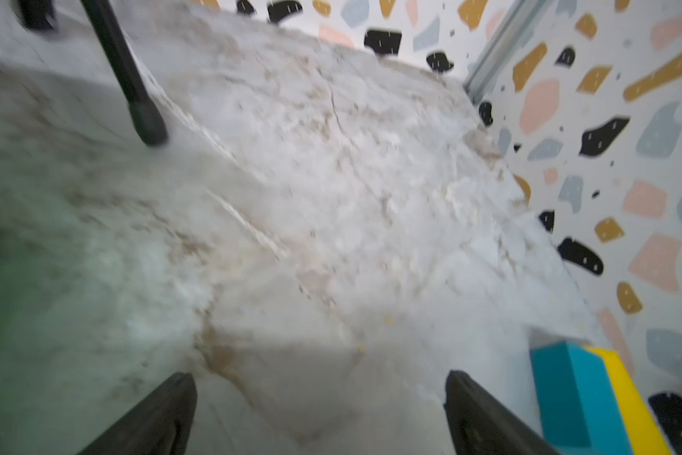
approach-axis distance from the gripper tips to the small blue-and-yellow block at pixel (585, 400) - 0.025 metres
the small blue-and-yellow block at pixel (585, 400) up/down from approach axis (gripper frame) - Down: 0.044 metres
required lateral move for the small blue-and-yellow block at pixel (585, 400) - Right
